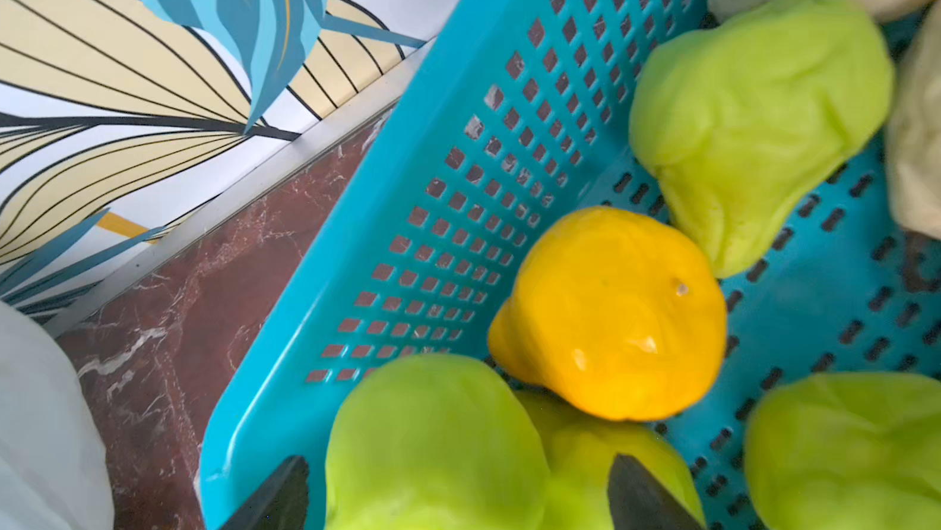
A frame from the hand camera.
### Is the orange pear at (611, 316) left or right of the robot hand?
Right.

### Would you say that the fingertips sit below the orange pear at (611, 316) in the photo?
Yes.

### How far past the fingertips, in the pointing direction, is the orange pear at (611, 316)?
4.0 centimeters.

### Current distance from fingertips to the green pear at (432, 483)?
0.8 centimeters.

